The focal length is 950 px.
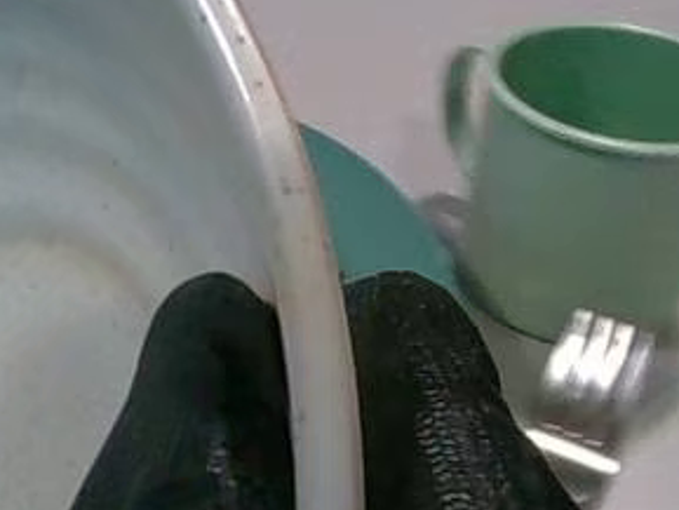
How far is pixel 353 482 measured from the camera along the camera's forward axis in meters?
0.064

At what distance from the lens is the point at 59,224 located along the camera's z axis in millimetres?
123

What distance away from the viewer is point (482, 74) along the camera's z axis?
1.007 ft

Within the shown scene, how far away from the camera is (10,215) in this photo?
0.127 metres

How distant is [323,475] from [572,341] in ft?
0.831

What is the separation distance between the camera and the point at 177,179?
10.7cm

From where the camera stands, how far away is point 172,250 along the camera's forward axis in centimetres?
11.1

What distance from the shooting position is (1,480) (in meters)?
0.127

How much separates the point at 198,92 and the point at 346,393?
26 mm

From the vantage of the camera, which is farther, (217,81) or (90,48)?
(90,48)

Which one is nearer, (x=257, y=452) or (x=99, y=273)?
(x=257, y=452)

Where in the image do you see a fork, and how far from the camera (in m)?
(595, 379), 0.299 m

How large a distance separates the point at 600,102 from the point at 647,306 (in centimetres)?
7.0

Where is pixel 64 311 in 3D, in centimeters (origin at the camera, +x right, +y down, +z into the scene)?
(-3.7, 0.8, 12.4)

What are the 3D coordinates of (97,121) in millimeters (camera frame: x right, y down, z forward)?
(-30, -16, 114)

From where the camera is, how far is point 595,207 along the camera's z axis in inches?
11.65

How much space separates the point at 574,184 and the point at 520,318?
58 millimetres

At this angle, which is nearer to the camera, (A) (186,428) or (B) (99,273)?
(A) (186,428)
